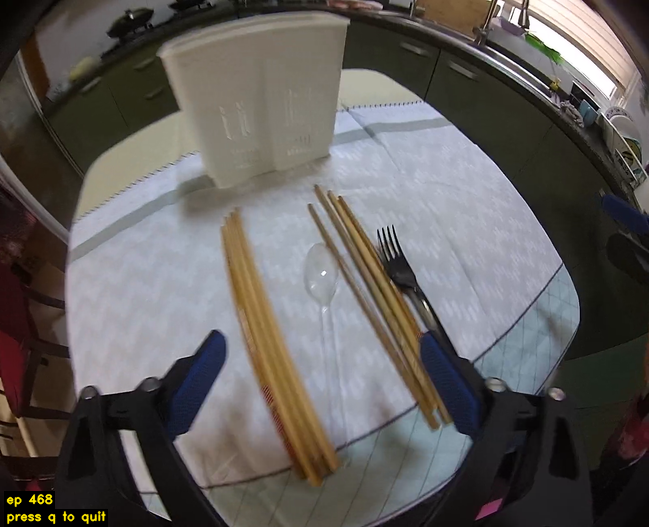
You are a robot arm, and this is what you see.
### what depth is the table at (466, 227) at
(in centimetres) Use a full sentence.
Seen from the camera, the table at (466, 227) lies at a depth of 23.2 cm.

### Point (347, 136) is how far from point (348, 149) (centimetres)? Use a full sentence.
The distance of point (348, 149) from point (347, 136) is about 2.7 cm.

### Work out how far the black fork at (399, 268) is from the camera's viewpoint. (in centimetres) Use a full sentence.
The distance from the camera to the black fork at (399, 268) is 20.4 cm.

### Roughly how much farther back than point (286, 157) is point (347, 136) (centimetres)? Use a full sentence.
The front-to-back separation from point (286, 157) back to point (347, 136) is 4.2 cm.

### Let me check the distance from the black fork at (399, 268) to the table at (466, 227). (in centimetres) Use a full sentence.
The segment joining the black fork at (399, 268) and the table at (466, 227) has a length of 10.2 cm.

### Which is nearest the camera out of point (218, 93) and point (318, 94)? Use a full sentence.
Comparing point (218, 93) with point (318, 94), the nearer to the camera is point (218, 93).

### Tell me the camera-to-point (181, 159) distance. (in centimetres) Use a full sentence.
Along the camera's viewing axis, point (181, 159) is 26.0 cm out.

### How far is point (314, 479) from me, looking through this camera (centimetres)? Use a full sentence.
Looking through the camera, point (314, 479) is about 13.3 cm away.

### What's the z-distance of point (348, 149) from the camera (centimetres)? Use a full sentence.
Point (348, 149) appears at a camera distance of 26.9 cm.

